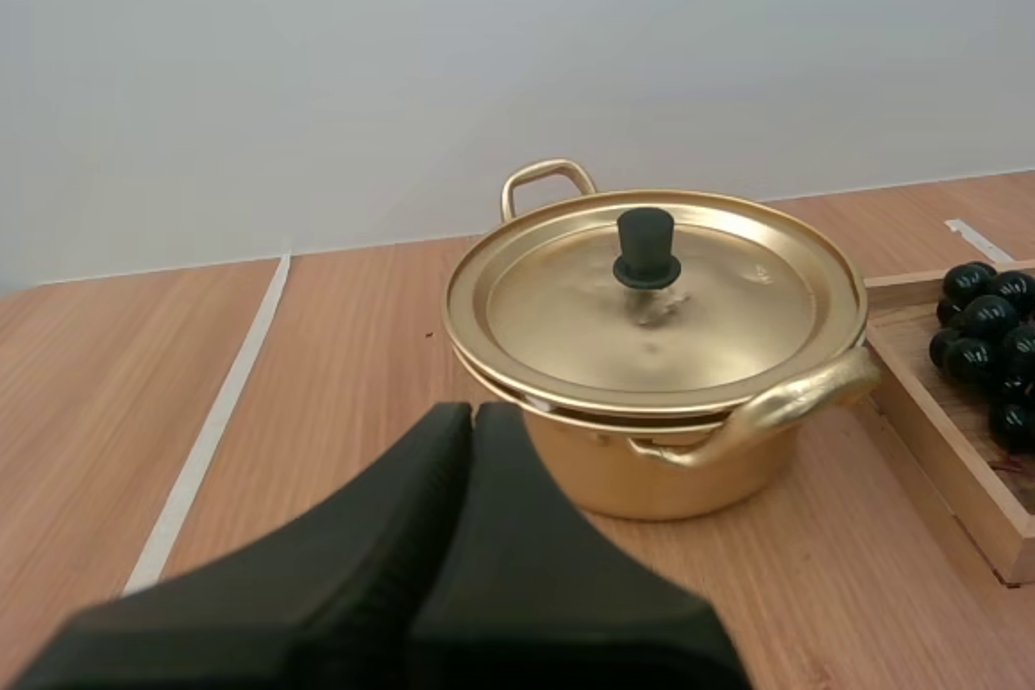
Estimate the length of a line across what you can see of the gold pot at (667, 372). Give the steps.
True size: about 18.7 cm
Edge pixels: (521, 171), (785, 462)
Size in pixels = sqrt((785 - 521)^2 + (462 - 171)^2) = 393 px
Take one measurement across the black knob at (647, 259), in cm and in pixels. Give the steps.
True size: about 3.2 cm
Edge pixels: (647, 208), (647, 288)
Size in pixels = 288 - 208 = 80 px
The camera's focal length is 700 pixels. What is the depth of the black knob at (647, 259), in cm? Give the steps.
Distance = focal length * true size / size in pixels = 700 * 3.2 / 80 = 28.0 cm
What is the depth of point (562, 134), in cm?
46.2
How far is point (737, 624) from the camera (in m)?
0.23
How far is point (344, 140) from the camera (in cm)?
44.9
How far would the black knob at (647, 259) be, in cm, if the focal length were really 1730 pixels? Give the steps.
Distance = focal length * true size / size in pixels = 1730 * 3.2 / 80 = 69.2 cm
